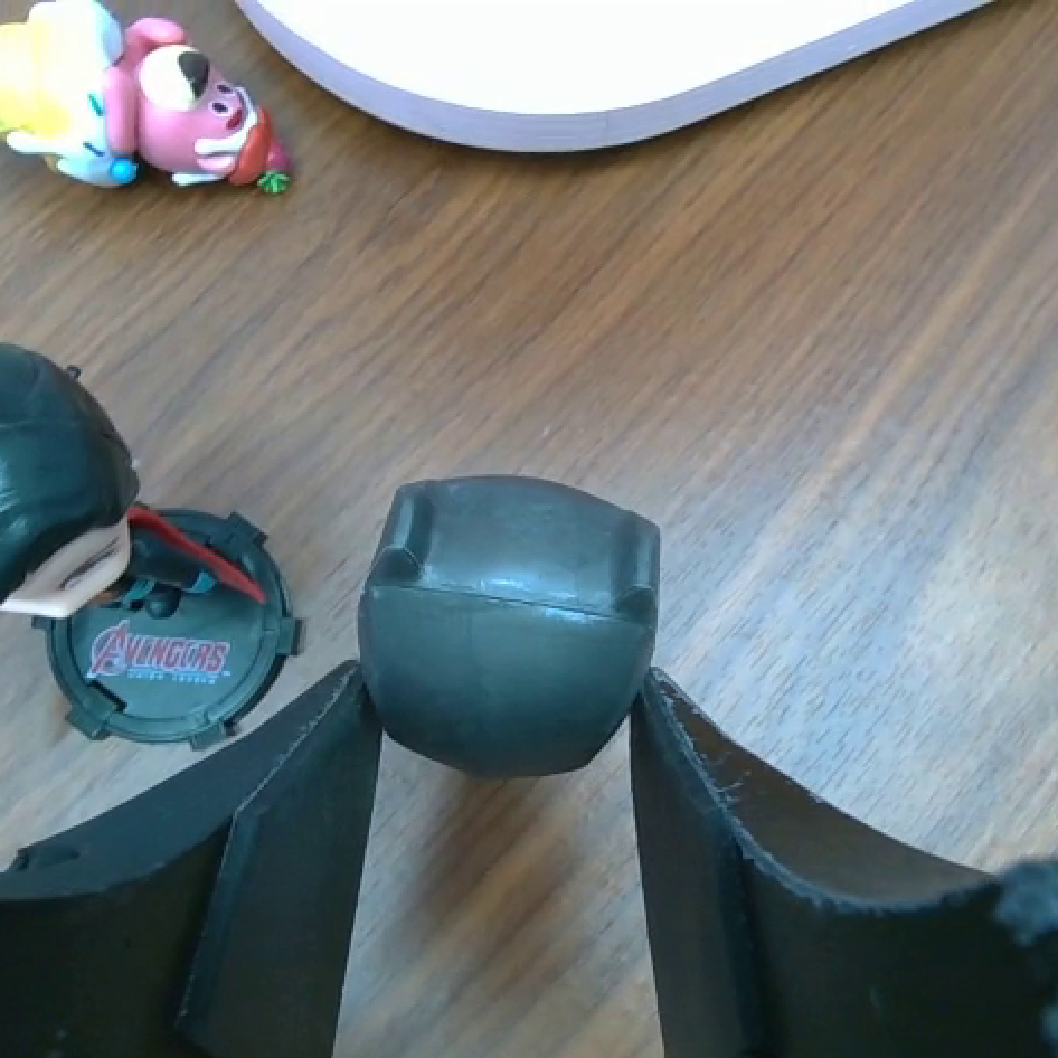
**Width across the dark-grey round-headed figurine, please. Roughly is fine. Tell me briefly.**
Approximately 4 cm.

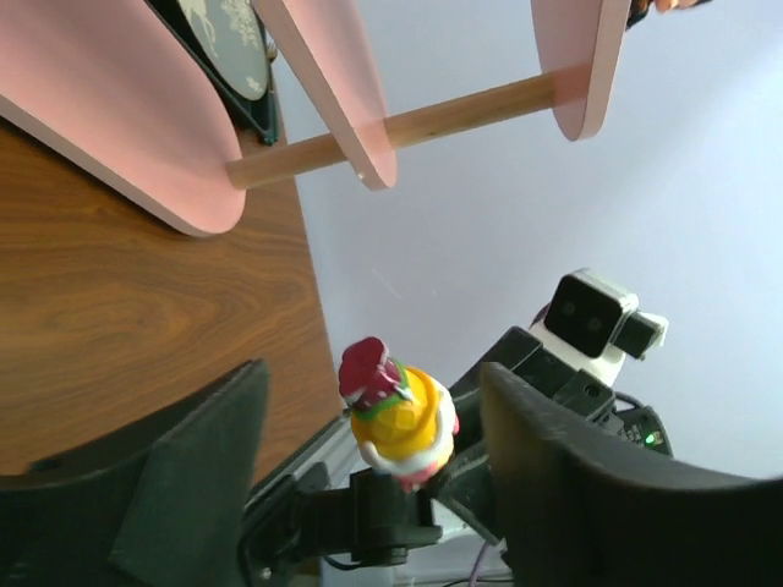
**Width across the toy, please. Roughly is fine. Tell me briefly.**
Approximately 4 cm.

